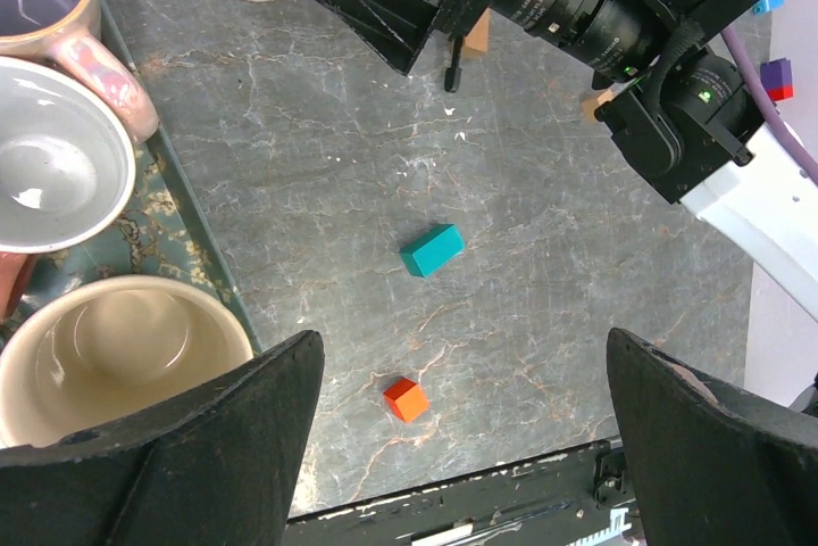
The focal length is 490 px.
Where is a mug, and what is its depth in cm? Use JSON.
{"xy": [58, 164], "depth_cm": 28.7}
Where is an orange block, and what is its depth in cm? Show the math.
Pixel: (406, 398)
Edge pixels: (396, 383), (417, 416)
Apparent span = sqrt((417 - 396)^2 + (416 - 383)^2) = 39 px
True span: about 3.3 cm
Distance = focal length * true span / apparent span = 490 * 3.3 / 39 = 41.5 cm
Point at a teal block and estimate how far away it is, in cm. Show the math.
Pixel: (426, 255)
Edge pixels: (407, 267), (460, 233)
Apparent span = sqrt((460 - 407)^2 + (267 - 233)^2) = 63 px
True span: about 5.5 cm
Distance = focal length * true span / apparent span = 490 * 5.5 / 63 = 42.8 cm
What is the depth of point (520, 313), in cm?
51.8
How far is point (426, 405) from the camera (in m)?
0.43
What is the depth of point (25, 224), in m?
0.24
